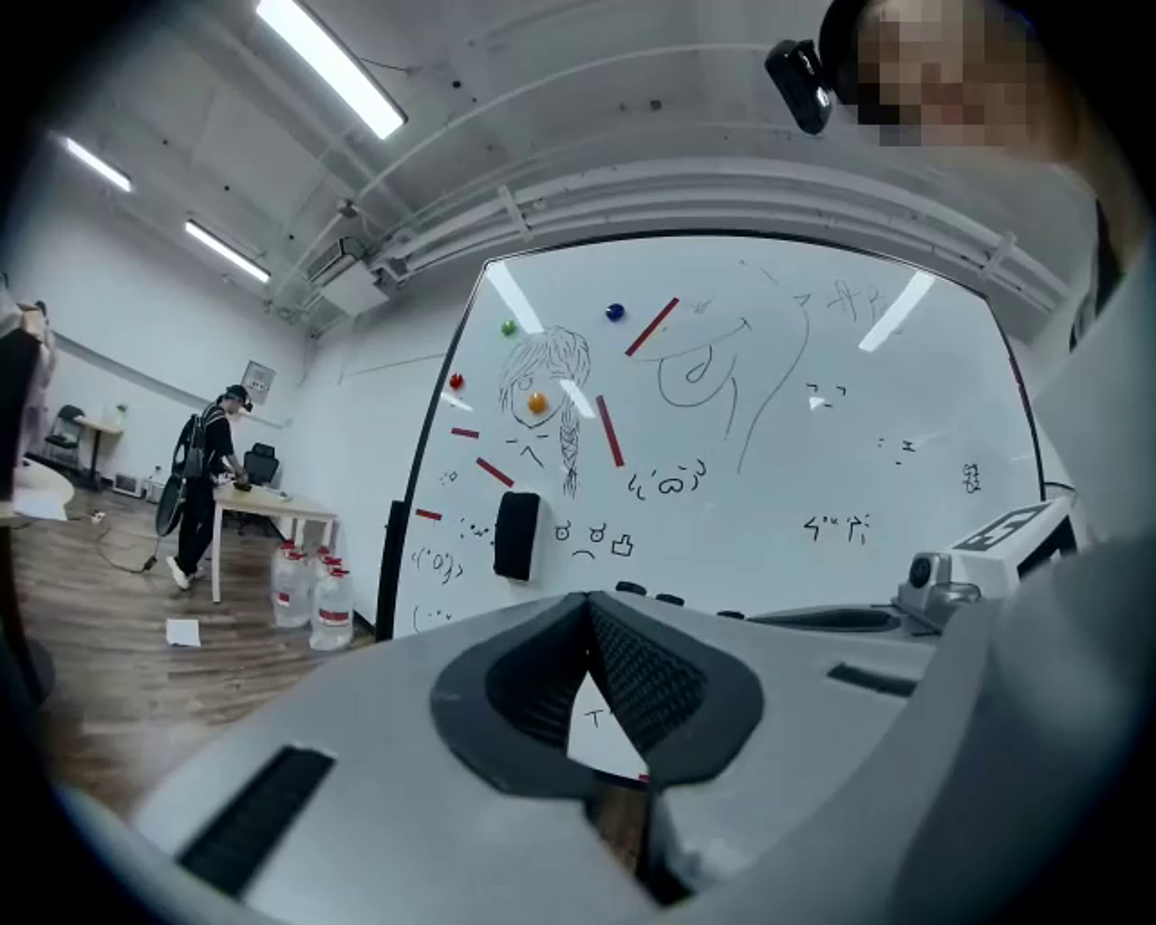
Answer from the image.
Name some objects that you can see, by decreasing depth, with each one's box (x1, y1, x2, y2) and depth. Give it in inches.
- black whiteboard eraser: [493, 491, 540, 582], 13.2 in
- whiteboard: [394, 235, 1042, 636], 12.6 in

